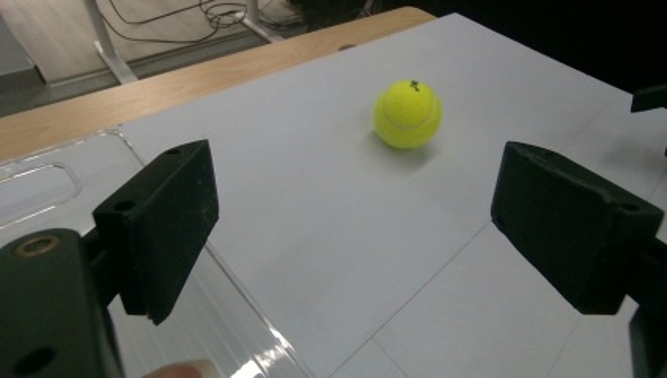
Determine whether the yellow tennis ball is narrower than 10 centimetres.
Yes

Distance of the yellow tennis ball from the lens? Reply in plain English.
The camera depth at the yellow tennis ball is 31.0 centimetres.

